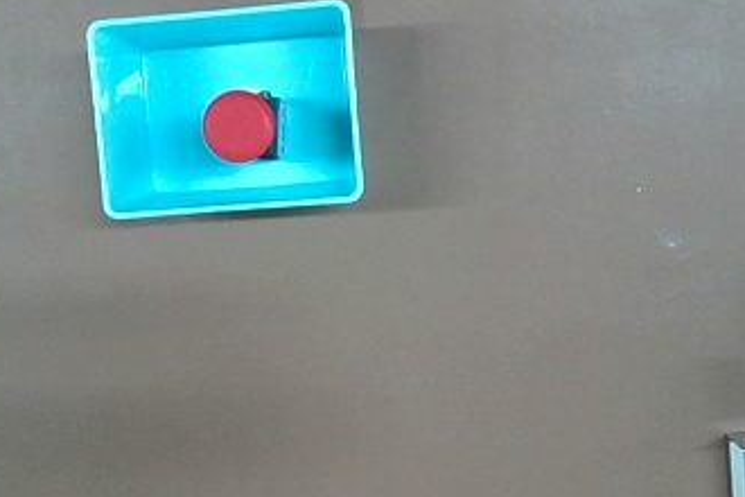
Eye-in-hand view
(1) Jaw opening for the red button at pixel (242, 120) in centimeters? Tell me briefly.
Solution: Side to side, the width of the red button at pixel (242, 120) is about 3.9 cm.
